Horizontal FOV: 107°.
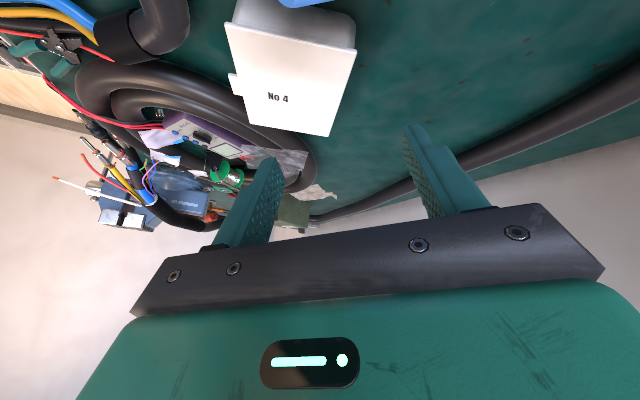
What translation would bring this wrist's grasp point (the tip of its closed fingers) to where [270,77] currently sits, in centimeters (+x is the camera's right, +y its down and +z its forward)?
(-6.2, -9.7, 9.4)

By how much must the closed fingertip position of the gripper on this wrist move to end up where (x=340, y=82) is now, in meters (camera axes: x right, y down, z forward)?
(0.009, -0.090, 0.090)

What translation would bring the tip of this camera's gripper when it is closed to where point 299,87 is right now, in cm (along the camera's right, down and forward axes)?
(-3.3, -9.2, 10.3)

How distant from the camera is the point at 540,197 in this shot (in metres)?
0.447

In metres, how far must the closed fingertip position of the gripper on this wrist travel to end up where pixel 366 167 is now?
0.407

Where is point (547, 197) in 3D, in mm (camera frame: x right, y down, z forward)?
(415, -5, 437)

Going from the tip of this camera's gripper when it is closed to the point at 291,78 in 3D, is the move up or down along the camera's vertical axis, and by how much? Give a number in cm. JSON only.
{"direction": "up", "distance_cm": 9.5}

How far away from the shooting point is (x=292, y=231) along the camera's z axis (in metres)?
1.980

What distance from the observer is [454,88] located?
0.290 m

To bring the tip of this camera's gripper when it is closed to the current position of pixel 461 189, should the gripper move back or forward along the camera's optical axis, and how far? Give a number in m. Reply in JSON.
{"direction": "back", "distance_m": 0.065}

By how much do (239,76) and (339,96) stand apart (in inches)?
4.17

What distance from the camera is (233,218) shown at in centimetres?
11.0

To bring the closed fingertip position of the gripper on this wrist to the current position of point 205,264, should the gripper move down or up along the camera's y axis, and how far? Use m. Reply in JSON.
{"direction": "down", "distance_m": 0.047}

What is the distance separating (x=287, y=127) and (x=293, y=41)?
0.137 metres

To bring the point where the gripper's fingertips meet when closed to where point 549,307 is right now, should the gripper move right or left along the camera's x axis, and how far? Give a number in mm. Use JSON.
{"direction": "right", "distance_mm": 27}

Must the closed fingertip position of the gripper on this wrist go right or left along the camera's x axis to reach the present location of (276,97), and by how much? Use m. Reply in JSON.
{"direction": "left", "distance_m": 0.061}

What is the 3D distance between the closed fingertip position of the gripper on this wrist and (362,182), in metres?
0.501

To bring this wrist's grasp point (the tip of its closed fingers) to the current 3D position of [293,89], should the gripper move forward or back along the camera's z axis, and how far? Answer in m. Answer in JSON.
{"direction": "forward", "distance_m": 0.107}

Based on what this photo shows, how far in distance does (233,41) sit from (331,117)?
0.432 ft

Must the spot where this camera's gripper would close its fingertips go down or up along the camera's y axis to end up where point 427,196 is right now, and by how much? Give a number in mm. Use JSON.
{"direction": "down", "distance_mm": 26}
